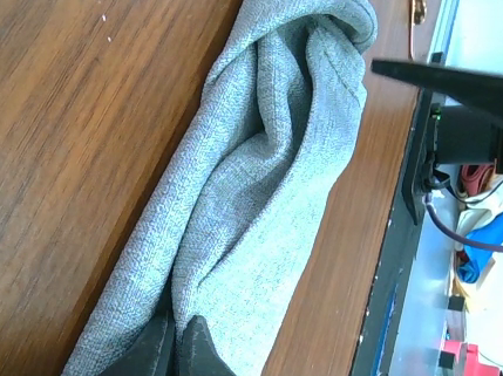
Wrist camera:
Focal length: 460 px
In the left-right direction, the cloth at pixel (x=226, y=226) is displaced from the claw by 1.5 centimeters right.
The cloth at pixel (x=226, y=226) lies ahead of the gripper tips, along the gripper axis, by 2.2 centimeters.
